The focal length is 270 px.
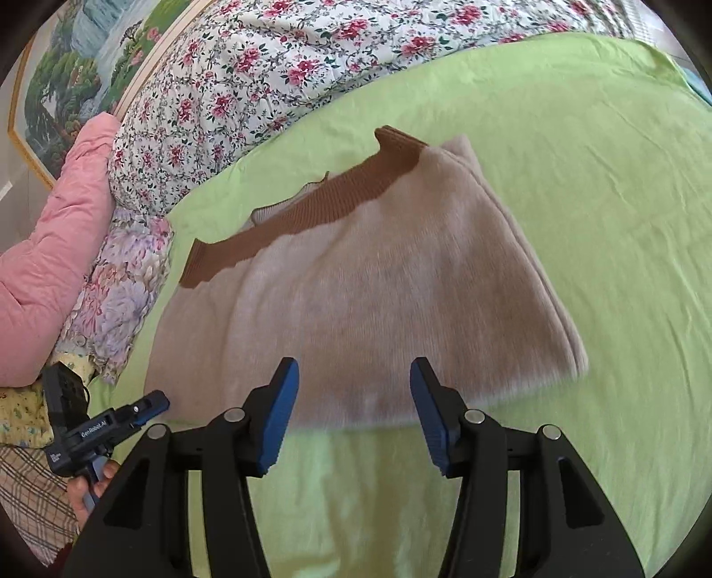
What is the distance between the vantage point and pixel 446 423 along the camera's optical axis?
2.91 inches

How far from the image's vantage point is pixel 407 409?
0.142m

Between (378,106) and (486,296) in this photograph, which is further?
(378,106)

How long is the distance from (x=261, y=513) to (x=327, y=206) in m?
0.306

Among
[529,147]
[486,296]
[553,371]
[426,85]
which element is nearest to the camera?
[553,371]

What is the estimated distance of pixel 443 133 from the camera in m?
0.282

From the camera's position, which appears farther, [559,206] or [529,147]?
[529,147]

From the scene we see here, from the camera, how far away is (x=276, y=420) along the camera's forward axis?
3.29 inches

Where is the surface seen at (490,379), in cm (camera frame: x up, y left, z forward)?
(-4.0, -6.5, 11.5)

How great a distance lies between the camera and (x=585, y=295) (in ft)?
0.370

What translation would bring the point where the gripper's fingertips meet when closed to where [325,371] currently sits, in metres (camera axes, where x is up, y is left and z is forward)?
(-0.015, 0.019, 0.049)

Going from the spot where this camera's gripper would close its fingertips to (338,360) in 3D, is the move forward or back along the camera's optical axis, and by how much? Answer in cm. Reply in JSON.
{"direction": "forward", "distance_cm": 4.7}

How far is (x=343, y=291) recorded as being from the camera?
0.196 m

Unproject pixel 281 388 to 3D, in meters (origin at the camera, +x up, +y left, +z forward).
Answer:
(-0.035, 0.026, 0.095)

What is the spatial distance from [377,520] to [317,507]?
0.040 m

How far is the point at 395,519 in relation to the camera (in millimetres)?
111

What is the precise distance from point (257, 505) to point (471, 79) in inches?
21.73

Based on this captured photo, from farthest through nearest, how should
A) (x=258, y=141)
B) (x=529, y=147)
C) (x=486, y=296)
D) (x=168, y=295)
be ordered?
(x=168, y=295) > (x=258, y=141) > (x=529, y=147) > (x=486, y=296)

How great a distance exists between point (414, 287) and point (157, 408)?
29.0 centimetres

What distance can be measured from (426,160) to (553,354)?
0.638 ft

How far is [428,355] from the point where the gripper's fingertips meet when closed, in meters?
0.042

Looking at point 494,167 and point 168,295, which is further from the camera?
point 168,295

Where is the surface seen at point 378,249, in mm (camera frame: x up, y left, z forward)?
(32, -19, 196)

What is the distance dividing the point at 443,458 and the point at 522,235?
0.123 m

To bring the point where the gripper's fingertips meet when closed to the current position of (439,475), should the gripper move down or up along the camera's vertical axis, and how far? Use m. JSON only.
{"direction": "down", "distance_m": 0.055}

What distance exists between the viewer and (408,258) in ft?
0.565

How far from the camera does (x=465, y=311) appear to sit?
136 mm
